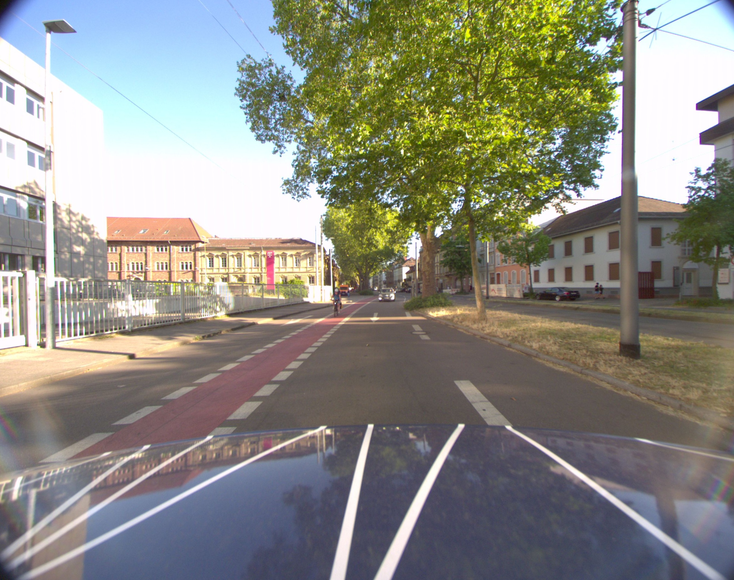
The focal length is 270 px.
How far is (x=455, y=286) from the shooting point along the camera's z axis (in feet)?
223

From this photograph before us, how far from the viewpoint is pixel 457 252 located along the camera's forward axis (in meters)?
53.5

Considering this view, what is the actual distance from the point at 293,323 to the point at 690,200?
25965 millimetres

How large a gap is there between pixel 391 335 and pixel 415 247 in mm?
20772

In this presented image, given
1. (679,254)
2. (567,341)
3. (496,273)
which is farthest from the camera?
(496,273)

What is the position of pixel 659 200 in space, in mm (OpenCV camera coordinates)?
(32729, -9974, 29385)

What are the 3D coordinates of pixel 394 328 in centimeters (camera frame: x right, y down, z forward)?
(114, 156, 1086)

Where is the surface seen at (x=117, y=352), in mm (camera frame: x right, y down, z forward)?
(-7013, 1758, 7642)

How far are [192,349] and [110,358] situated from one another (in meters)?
1.83

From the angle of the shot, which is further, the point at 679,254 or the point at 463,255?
the point at 463,255

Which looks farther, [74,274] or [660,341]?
[74,274]

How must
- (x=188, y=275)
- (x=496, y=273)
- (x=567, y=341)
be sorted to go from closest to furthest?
(x=567, y=341)
(x=496, y=273)
(x=188, y=275)

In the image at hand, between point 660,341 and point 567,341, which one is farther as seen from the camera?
point 660,341

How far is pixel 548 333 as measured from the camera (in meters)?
7.62

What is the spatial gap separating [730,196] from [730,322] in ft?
39.0

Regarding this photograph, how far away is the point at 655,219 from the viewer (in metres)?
25.6

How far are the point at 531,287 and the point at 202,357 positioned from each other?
3667 cm

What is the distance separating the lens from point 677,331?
9.33 m

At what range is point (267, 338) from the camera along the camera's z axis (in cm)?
984

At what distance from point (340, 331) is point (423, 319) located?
15.1 feet

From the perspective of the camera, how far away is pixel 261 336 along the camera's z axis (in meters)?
10.3

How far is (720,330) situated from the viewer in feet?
30.7

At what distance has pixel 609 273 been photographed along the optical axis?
27920 mm
